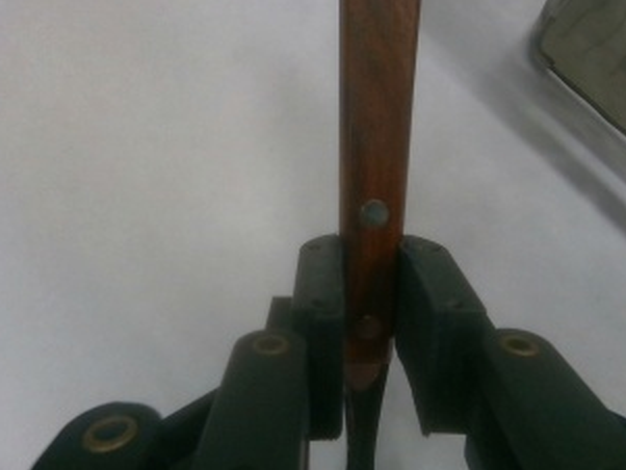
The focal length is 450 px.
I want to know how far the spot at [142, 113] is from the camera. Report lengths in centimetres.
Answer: 16.6
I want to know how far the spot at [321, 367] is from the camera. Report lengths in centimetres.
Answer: 7.1
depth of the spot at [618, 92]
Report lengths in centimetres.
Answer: 13.0
